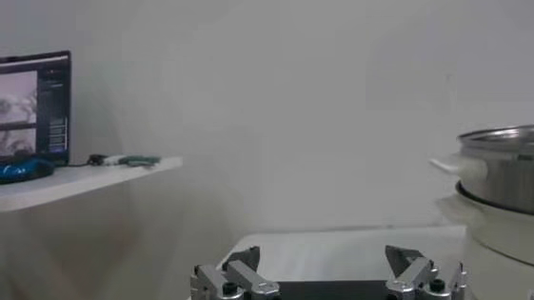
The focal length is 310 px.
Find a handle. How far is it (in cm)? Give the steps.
Location: (466, 167)
Edge pixels: (433, 159), (487, 173)
Apparent span = √((487 − 433)² + (173 − 159)²) = 56 px
Physical span ≈ 7.2 cm
Depth = focal length × physical span / apparent span = 310 × 7.2 / 56 = 39.9 cm
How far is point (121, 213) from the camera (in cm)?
82.2
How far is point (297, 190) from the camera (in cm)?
74.2
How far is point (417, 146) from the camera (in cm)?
68.7
